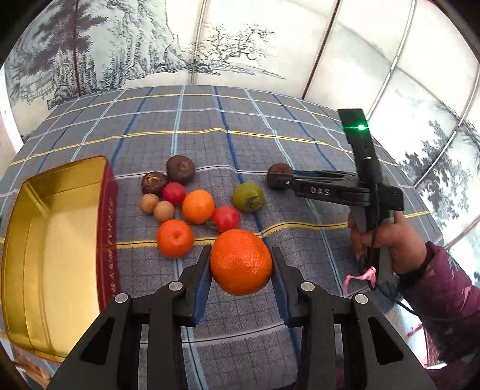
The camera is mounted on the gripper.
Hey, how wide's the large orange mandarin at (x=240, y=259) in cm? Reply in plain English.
In reality, the large orange mandarin at (x=240, y=259) is 3.5 cm wide.
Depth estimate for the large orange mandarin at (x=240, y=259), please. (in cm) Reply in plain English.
Judging by eye, the large orange mandarin at (x=240, y=259) is 9.4 cm from the camera.
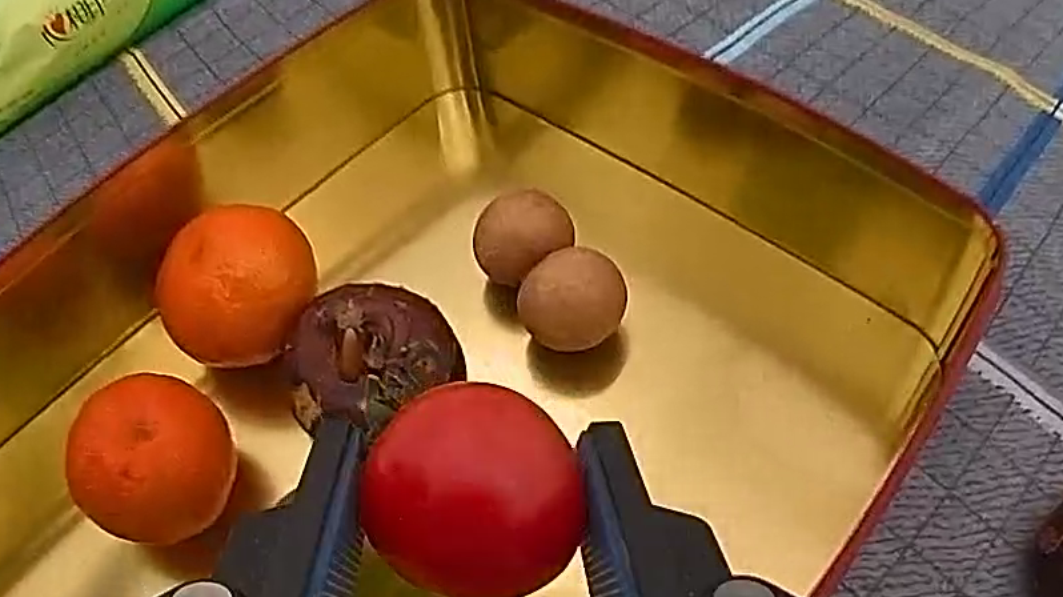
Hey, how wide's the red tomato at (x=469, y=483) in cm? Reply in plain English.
In reality, the red tomato at (x=469, y=483) is 3.0 cm wide.
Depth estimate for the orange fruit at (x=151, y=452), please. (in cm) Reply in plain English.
Judging by eye, the orange fruit at (x=151, y=452) is 15.8 cm from the camera.
